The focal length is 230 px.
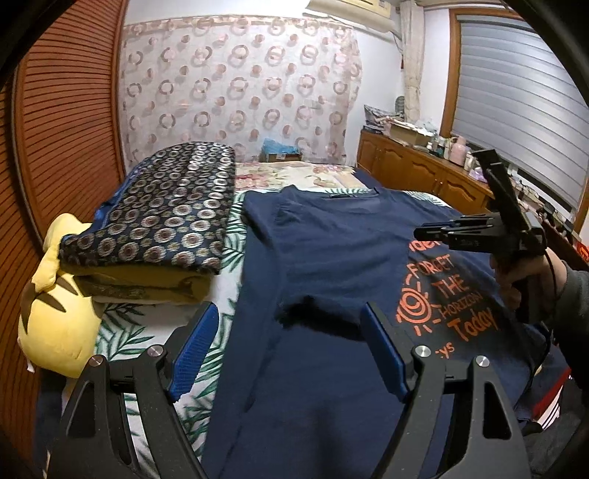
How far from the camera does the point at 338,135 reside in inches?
78.64

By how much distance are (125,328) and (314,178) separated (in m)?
1.174

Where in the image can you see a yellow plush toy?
[55, 313]

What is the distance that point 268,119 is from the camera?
178.2cm

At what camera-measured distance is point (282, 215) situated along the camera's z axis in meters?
0.306

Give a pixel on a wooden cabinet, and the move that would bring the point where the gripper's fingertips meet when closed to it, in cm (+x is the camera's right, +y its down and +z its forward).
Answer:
[423,177], offset (100.9, -56.7, 130.0)

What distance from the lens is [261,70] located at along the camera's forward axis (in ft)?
4.889

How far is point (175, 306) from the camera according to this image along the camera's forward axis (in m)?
0.185

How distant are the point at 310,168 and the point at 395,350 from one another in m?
1.371

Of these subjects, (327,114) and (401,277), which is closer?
(401,277)

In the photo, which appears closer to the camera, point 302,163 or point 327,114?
point 302,163

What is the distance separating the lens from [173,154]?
31.2cm

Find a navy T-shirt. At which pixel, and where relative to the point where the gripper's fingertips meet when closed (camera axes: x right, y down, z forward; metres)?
(331, 251), offset (0.050, -0.032, 0.131)

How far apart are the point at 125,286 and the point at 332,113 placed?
221.2 centimetres

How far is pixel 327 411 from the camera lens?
124mm

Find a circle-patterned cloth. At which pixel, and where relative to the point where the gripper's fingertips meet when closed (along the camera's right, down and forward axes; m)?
(166, 217), offset (-0.105, -0.061, 0.042)

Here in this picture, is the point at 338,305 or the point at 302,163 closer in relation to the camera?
the point at 338,305

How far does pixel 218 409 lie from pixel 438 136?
2.203 metres

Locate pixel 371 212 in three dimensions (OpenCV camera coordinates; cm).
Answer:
(13.6, -5.9, 35.3)

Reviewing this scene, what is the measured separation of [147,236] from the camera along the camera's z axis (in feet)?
0.499

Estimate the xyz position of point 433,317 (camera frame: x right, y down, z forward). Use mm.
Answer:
(148, 71, 191)
